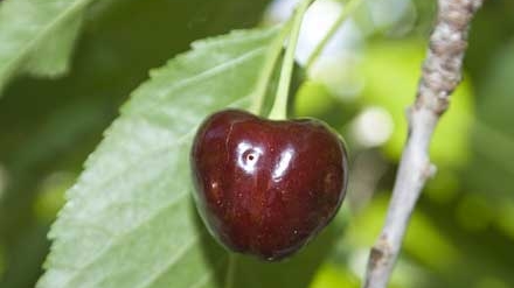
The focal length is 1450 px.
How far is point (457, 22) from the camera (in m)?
0.235
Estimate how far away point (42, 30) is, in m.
0.263
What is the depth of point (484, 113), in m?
0.372
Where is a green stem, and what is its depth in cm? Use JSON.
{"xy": [269, 68], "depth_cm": 25.1}
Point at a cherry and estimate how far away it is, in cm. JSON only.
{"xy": [266, 181], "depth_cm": 22.3}
